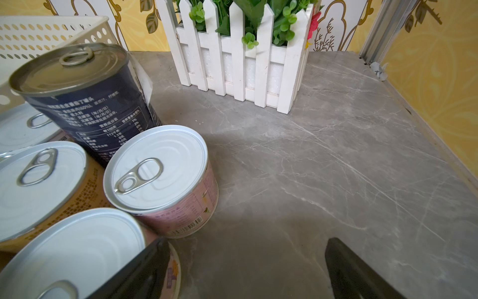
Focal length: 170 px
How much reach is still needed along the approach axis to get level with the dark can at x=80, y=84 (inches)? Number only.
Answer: 2.1
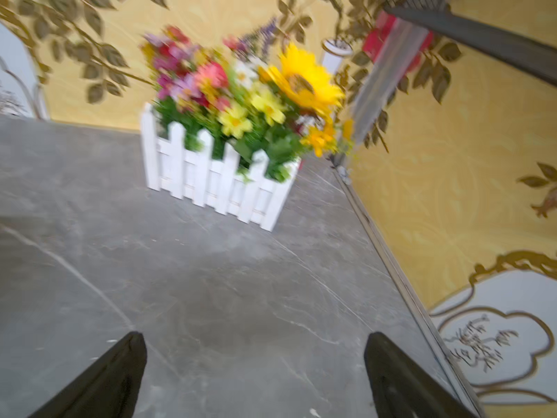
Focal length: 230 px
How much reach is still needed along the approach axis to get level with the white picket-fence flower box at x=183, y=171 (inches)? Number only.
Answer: 10.2
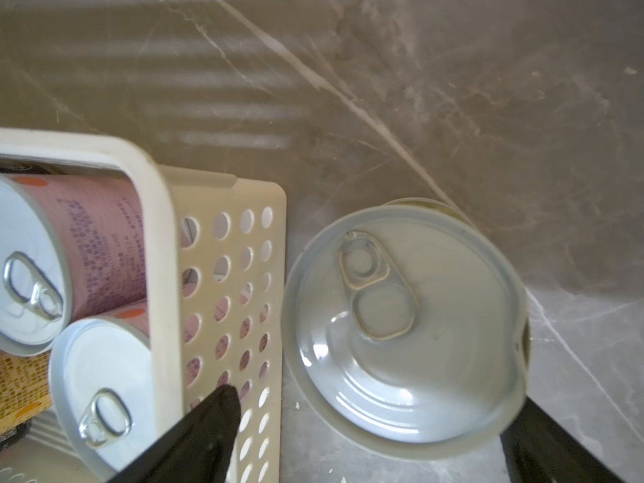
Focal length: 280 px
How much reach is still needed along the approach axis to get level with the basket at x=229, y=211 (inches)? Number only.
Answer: 1.3
